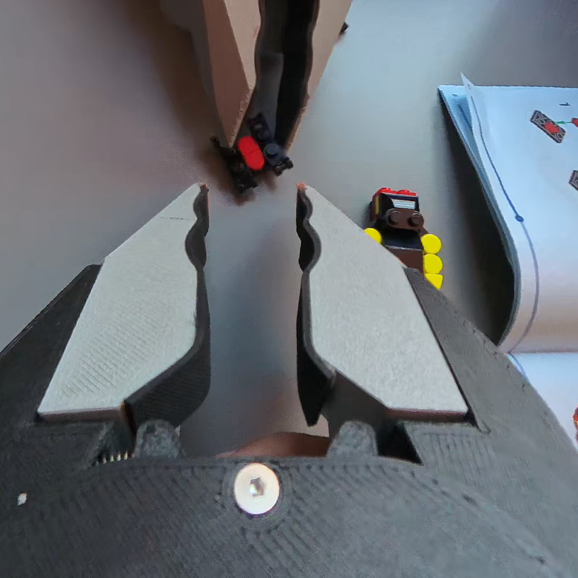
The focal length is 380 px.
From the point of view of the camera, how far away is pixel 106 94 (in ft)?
0.508

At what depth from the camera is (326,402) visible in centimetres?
7.8

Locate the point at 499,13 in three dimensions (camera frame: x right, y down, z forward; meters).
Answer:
(0.113, -0.150, 0.195)

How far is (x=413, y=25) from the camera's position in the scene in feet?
0.609

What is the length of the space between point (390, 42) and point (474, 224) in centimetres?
10.0

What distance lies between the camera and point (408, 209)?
154 mm

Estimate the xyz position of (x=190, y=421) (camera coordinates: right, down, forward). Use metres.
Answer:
(-0.036, 0.045, 0.145)

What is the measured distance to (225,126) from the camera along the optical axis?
0.442 ft

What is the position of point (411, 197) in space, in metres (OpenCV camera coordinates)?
(0.049, -0.039, 0.157)

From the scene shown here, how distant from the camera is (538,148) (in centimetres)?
17.1

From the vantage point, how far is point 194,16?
11.2cm

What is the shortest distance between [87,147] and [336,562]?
164mm

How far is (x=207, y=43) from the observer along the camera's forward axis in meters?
0.115

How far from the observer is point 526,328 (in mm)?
157

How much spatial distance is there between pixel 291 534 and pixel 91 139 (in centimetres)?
16.2

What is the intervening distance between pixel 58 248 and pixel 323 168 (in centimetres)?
11.6
